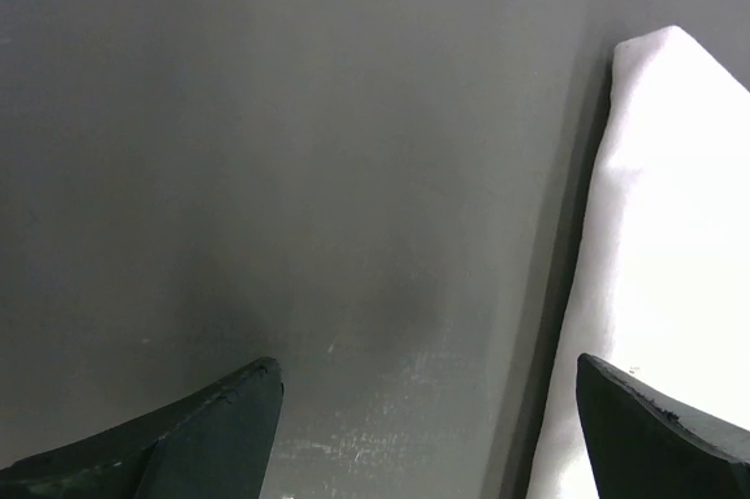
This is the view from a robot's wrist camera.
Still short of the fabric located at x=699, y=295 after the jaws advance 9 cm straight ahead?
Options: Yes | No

No

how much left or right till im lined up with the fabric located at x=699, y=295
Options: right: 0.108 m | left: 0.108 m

right: 0.108 m

